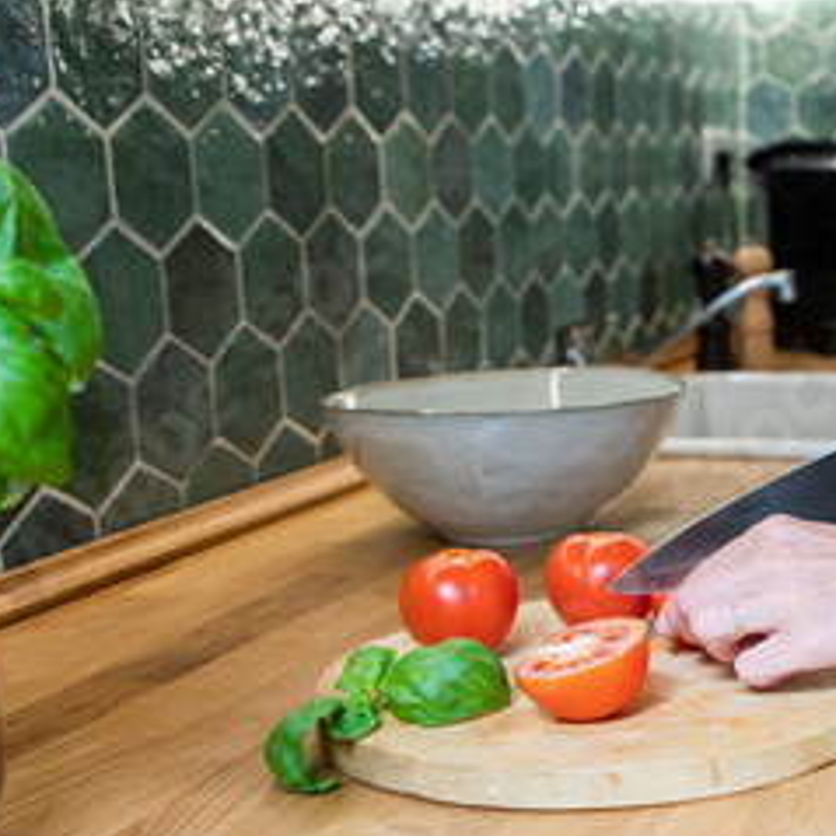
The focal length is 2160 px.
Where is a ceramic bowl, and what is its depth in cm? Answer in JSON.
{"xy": [505, 445], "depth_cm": 150.0}
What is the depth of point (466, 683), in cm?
112.2
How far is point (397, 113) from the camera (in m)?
1.88
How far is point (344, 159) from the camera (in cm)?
179.5
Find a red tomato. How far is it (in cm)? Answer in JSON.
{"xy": [589, 669], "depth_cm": 110.0}
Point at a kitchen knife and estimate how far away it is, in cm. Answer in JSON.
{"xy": [785, 494], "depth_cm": 130.4}
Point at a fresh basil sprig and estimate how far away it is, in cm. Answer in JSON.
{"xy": [400, 694], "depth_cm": 111.8}
